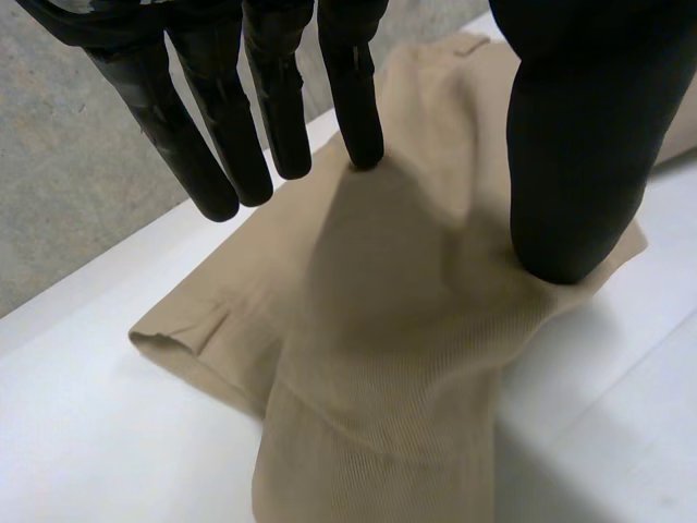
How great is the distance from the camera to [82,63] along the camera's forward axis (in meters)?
0.48

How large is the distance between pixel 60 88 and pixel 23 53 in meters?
0.04

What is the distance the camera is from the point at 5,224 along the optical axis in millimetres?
496

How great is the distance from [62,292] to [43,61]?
0.843ft

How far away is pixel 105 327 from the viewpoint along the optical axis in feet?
1.35

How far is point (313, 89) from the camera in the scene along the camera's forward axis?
0.60 meters

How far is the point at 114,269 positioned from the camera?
49.6 cm

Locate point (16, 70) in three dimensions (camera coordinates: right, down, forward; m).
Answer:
(-0.357, -0.209, 0.455)

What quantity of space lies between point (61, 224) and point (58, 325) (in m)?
0.14

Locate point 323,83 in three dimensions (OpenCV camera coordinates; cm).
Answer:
(-3.6, -25.6, 59.9)

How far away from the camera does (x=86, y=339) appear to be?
1.335 feet

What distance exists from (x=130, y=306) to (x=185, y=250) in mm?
84

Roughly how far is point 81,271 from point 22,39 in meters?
0.26

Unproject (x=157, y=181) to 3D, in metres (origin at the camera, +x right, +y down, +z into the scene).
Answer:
(-0.248, -0.108, 0.550)

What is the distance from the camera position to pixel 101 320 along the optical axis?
42.2 centimetres

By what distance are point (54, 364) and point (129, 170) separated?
0.827 ft

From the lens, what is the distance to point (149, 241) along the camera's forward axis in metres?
0.52

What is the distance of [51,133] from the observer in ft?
1.59
